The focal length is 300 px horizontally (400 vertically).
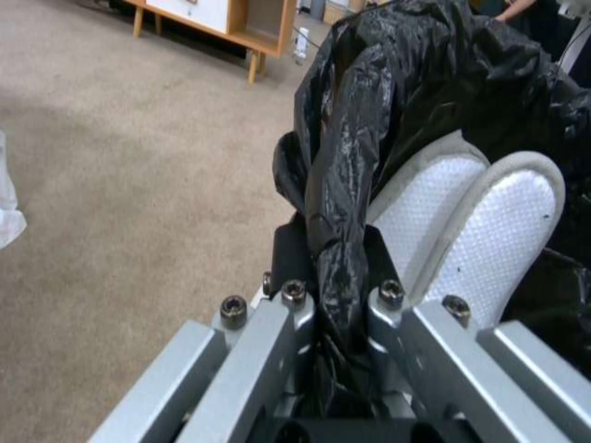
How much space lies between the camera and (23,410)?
1.484 feet

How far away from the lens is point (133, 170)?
2.957 feet

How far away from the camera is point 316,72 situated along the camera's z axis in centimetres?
13.4

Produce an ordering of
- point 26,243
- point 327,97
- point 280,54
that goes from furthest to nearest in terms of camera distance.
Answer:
point 280,54 > point 26,243 > point 327,97

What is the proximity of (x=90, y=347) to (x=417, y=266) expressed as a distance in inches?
22.93

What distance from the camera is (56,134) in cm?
92.3

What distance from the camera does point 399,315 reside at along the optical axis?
87 mm

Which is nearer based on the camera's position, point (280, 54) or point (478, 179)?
point (478, 179)

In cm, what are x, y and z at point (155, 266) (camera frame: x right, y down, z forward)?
(-32.1, 7.7, 68.9)

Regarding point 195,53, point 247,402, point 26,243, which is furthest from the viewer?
point 195,53

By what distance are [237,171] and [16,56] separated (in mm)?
988

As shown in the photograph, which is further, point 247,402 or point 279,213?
point 279,213

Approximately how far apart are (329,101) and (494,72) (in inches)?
4.24

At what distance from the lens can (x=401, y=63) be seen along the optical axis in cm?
13.2

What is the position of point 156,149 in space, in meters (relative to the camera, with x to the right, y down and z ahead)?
(-0.465, -0.182, 1.008)

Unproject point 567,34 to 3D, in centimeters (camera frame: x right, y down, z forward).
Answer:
(197.3, -101.7, 215.7)

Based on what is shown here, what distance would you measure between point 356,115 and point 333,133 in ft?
0.033

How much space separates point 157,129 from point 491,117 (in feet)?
3.680

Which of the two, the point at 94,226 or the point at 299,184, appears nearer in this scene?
the point at 299,184

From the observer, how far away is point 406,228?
0.185 m

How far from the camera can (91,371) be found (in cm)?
51.0

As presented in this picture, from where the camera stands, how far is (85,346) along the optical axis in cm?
53.4

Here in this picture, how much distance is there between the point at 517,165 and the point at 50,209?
0.904 metres
